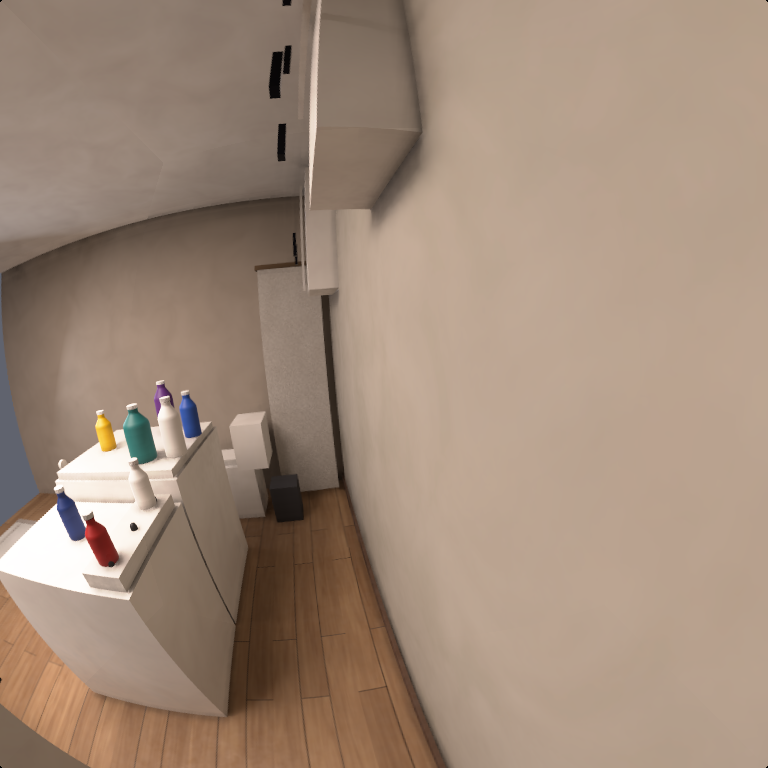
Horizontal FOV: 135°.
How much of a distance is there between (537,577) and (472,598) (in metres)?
0.219

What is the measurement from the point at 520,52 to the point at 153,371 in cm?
320.1

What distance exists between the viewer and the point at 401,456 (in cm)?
83.0

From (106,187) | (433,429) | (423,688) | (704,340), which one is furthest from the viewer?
(106,187)

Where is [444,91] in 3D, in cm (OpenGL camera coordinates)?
(8.9, 43.2, -33.9)

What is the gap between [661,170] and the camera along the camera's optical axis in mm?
117

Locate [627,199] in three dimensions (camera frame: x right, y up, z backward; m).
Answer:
(0.164, 0.124, -0.151)

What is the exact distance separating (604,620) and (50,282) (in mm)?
4202

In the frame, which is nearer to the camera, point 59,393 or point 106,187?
point 106,187

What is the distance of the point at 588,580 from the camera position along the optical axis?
213 mm

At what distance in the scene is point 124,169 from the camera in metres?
1.268

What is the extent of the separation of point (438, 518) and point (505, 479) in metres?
0.283

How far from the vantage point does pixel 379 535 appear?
1.357 meters

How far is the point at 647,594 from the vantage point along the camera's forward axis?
14.8cm

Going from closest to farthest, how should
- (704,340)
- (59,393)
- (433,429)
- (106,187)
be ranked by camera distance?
(704,340), (433,429), (106,187), (59,393)

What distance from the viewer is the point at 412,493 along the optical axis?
0.760 m

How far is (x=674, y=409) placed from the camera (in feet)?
0.476

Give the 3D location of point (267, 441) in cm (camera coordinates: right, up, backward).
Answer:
(-95.0, -46.9, -251.9)

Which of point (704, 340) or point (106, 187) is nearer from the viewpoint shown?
point (704, 340)

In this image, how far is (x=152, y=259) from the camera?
2.269 meters

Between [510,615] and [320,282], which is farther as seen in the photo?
[320,282]

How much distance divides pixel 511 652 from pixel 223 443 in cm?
294.4

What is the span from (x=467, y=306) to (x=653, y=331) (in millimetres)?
268
